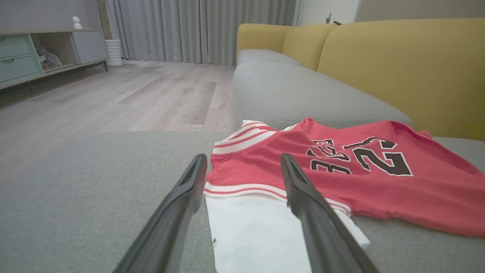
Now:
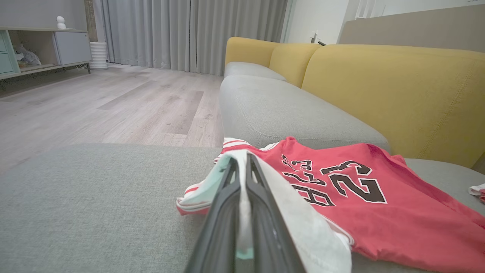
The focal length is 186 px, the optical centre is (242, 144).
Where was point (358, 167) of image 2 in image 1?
[382, 141]
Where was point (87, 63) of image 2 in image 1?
[104, 61]
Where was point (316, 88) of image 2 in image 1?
[333, 71]
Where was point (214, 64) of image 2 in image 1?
[225, 53]
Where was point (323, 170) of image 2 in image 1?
[345, 147]
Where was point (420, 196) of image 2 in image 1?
[448, 169]
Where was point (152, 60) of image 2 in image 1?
[164, 54]
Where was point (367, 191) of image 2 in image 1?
[392, 164]
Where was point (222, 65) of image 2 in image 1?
[234, 54]
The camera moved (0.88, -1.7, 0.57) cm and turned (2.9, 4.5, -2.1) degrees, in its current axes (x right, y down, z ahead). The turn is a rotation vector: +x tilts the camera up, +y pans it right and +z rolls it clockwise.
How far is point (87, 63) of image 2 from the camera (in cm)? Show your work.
In image 1: (104, 61)
Lens distortion: too large to triangulate
Estimated depth ≈ 220.0 cm
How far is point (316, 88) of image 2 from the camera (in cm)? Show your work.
In image 1: (333, 71)
Lens distortion: small
With the camera's turn undone = (333, 71) rotated by (-2.9, -4.5, 2.1) degrees = (316, 87)
Parallax in y = 87 − 88 = -1 px, too small to triangulate
Estimated depth ≈ 131.8 cm
